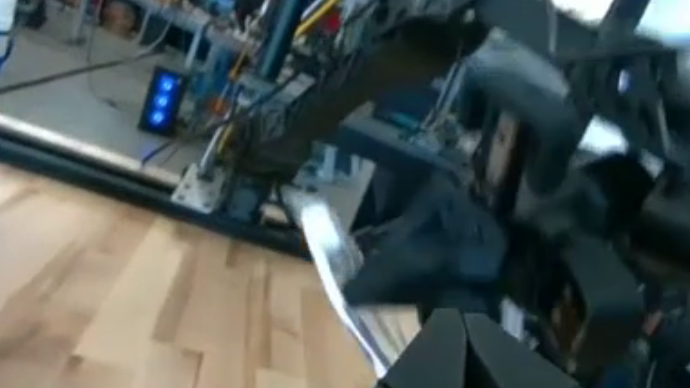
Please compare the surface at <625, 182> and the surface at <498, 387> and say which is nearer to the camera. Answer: surface at <498, 387>
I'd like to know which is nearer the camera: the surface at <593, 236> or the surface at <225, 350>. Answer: surface at <593, 236>
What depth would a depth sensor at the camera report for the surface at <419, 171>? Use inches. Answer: 48.4
